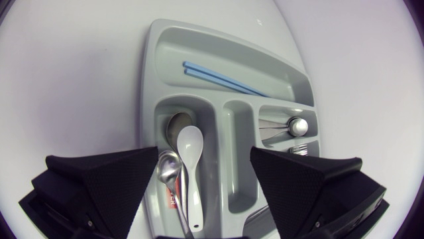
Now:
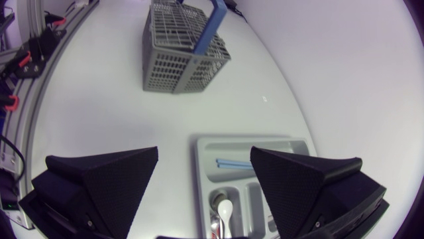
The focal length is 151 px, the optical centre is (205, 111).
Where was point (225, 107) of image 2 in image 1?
[206, 10]
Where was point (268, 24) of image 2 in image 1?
out of view
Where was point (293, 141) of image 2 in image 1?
[292, 71]
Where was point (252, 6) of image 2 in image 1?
out of view
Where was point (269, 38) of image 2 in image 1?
out of view
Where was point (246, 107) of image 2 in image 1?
[235, 19]
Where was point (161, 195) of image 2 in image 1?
[84, 107]
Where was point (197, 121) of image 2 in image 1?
[163, 14]
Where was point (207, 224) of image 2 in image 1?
hidden
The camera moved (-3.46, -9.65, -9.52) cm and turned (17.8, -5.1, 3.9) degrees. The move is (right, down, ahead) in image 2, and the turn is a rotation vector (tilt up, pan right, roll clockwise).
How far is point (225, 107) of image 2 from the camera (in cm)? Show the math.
Match in image 1: (206, 10)
Lens distortion: too large to triangulate
Estimated depth ≈ 37.3 cm
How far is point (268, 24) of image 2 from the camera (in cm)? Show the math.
Match in image 1: out of view, so can't triangulate
Estimated depth ≈ 75.4 cm
